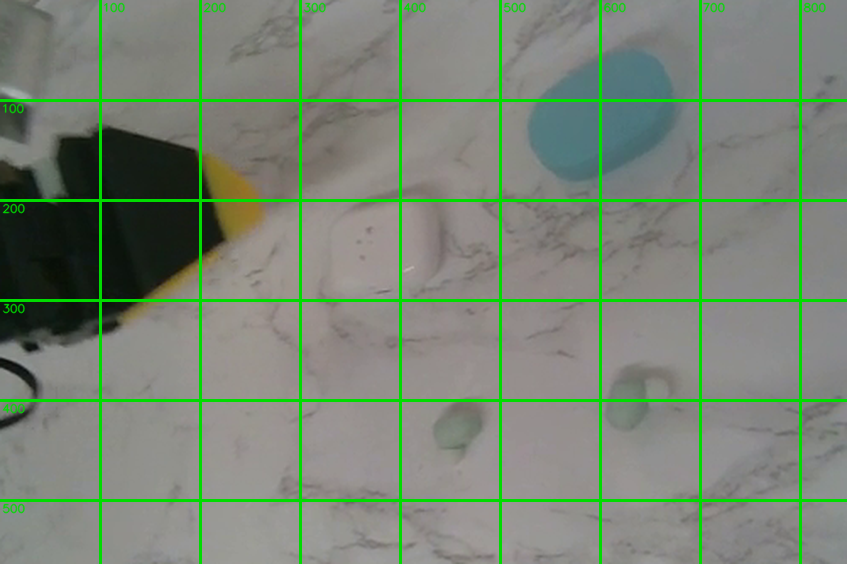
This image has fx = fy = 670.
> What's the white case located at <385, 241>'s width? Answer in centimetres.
6.0
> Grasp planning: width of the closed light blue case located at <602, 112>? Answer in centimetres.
5.8
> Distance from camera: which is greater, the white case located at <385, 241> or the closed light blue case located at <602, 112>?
white case
